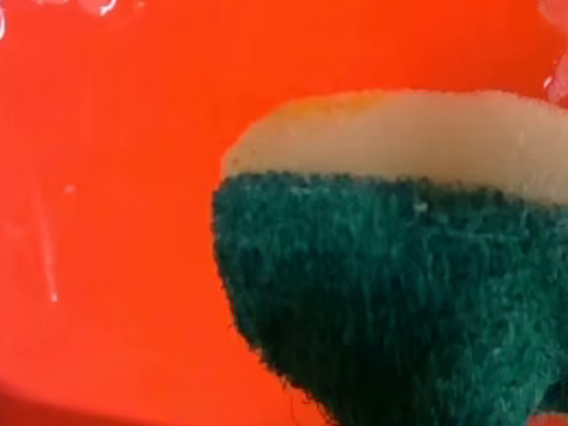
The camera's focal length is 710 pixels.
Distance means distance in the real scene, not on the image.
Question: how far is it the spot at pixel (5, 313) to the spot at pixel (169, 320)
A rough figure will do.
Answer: Around 3 centimetres, point to point.

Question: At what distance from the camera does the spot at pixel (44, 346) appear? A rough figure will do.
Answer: Depth: 18 centimetres.

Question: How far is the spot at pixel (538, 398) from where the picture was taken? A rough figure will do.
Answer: Approximately 7 centimetres.

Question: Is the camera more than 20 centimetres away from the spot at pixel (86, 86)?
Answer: no

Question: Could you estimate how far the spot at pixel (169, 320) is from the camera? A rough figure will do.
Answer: About 18 centimetres.

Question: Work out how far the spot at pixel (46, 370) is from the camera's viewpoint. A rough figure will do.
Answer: I'd estimate 18 centimetres.

